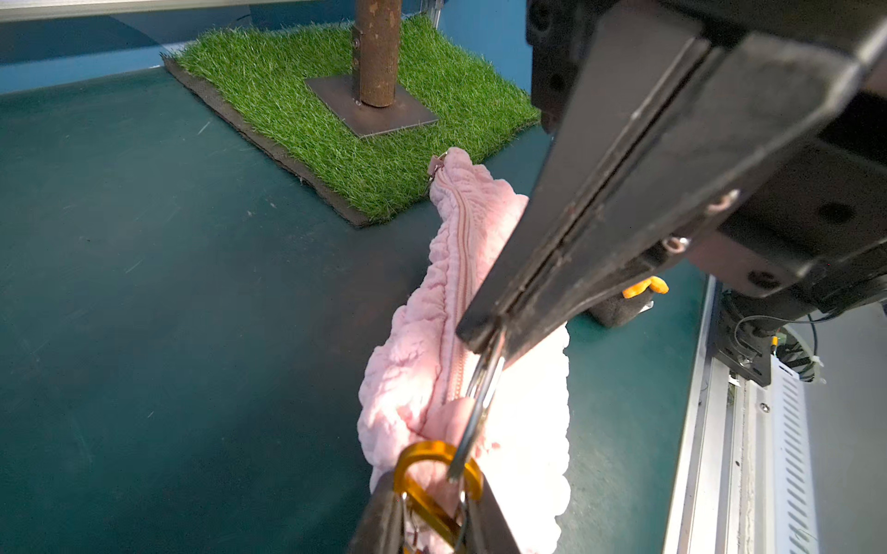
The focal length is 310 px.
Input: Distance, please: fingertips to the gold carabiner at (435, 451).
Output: I'd put it at 16 millimeters.
